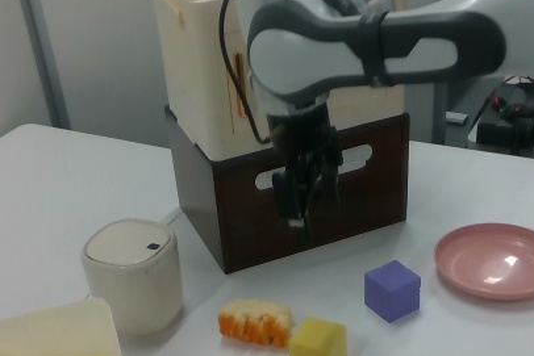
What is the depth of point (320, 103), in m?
0.96
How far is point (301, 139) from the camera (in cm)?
95.1
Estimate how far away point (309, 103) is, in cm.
92.5
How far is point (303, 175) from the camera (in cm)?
97.7
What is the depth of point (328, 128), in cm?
96.3
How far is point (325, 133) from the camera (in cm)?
96.1
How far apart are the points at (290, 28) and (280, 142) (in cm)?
22.2
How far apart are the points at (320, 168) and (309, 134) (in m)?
0.08
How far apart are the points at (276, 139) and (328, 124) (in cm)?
6.4
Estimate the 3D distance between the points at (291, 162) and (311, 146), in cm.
3.3
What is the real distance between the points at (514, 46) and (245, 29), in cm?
32.4
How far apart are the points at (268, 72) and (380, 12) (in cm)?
14.2
